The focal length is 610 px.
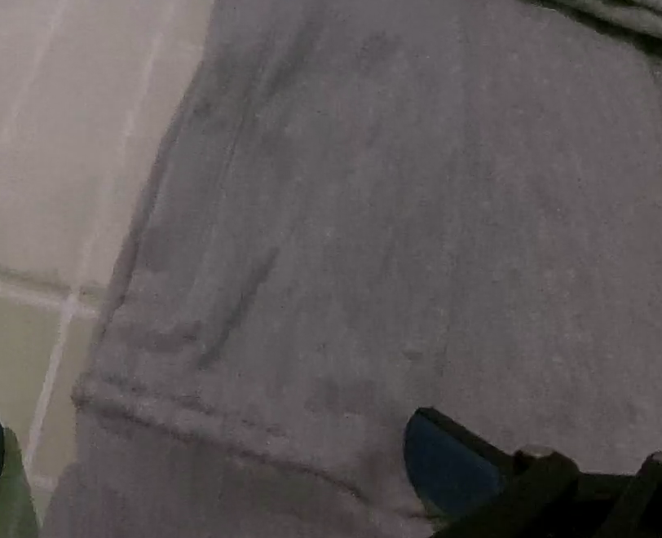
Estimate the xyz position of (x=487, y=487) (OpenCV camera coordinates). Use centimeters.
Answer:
(3.0, 3.9, 10.4)

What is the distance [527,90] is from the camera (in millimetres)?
192

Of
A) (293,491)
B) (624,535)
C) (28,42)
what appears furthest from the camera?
(28,42)

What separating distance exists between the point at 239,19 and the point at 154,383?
11.4cm

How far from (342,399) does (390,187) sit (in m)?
0.060

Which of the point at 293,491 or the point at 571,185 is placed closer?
the point at 293,491

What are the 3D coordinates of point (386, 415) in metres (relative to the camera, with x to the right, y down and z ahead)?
(0.014, 0.035, 0.145)

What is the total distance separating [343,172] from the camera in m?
0.166

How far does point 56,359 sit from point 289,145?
8.5 centimetres

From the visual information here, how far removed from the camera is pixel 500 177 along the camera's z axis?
176 mm

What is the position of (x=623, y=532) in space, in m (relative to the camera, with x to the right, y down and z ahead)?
(0.044, 0.037, 0.074)

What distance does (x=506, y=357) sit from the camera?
15.8cm

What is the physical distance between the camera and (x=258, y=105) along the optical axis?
0.553ft

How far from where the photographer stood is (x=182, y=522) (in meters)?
0.130

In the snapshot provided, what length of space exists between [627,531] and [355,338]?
88 mm

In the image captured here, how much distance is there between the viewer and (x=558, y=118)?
0.192m

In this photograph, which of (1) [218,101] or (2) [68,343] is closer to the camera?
(2) [68,343]

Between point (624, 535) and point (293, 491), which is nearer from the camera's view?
point (624, 535)

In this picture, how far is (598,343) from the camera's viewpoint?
166mm

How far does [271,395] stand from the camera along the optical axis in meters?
0.142

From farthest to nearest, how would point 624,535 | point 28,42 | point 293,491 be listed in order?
point 28,42, point 293,491, point 624,535

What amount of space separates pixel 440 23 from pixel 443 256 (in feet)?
0.275

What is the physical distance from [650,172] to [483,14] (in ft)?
0.268
